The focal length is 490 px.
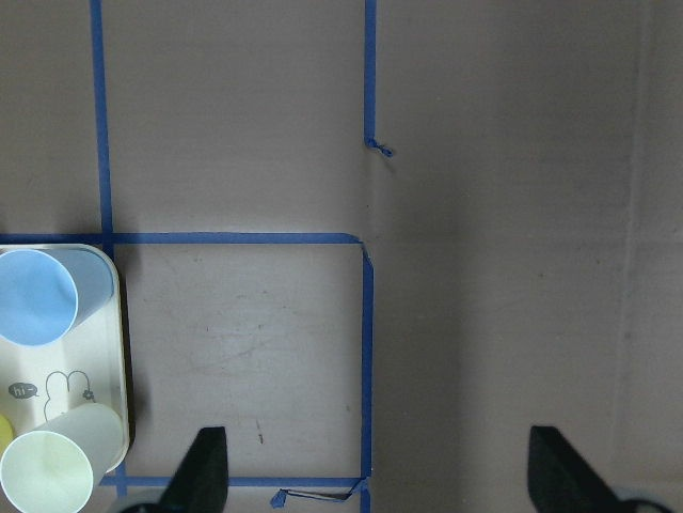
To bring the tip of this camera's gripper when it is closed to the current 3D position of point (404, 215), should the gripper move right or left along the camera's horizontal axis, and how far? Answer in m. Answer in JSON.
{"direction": "right", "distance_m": 0.043}

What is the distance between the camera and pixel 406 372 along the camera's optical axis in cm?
47.2

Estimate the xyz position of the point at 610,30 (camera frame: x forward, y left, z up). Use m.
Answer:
(0.434, -0.235, 0.201)

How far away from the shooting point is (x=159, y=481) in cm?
48.7

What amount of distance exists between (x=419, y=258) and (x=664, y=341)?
0.246 metres

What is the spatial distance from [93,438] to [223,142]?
27.8 centimetres

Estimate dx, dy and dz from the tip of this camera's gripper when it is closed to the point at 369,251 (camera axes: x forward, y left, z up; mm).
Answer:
(297, -11, 64)

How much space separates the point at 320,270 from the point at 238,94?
0.174 m

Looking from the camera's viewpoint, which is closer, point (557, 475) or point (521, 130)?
point (557, 475)

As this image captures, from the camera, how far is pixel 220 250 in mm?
458

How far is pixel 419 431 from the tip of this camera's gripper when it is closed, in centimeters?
34.3

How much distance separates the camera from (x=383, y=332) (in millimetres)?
467

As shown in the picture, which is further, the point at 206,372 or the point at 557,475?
the point at 206,372

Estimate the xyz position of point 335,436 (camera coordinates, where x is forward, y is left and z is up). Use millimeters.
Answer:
(480, 8, -172)

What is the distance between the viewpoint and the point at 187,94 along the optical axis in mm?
441

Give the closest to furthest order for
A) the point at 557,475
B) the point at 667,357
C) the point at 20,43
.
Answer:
the point at 557,475 → the point at 20,43 → the point at 667,357

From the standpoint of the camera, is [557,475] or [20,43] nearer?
[557,475]

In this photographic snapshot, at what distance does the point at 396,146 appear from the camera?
1.463ft

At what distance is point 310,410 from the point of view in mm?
477

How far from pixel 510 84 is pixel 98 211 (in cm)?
39.0

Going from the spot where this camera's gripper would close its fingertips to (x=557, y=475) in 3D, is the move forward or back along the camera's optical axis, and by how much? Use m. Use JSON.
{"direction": "back", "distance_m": 0.034}

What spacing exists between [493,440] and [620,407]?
0.413ft

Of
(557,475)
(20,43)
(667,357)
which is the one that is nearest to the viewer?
(557,475)

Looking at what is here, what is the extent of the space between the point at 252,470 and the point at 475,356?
0.800ft

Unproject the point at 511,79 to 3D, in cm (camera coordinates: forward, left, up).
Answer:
(43.8, -14.8, 15.9)

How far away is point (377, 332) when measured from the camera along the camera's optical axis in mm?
467

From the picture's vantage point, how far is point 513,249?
0.457m
